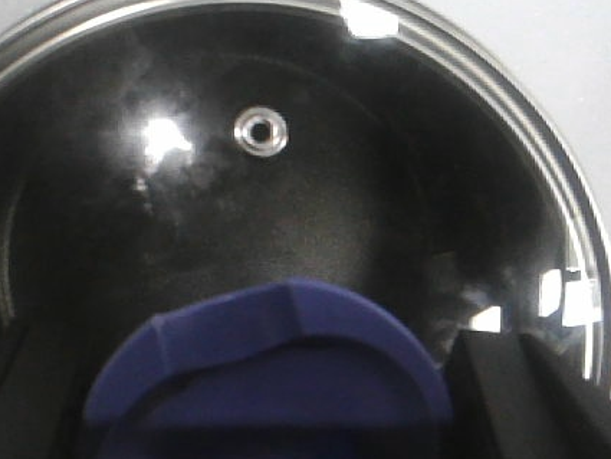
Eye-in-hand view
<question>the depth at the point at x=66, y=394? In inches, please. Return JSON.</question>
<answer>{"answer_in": 3.6}</answer>
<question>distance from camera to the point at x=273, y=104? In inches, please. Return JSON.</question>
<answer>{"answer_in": 9.1}</answer>
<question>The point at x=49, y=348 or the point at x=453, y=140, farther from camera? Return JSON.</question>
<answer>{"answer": "point at x=453, y=140"}</answer>
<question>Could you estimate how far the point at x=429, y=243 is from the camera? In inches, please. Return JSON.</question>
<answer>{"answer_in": 9.6}</answer>
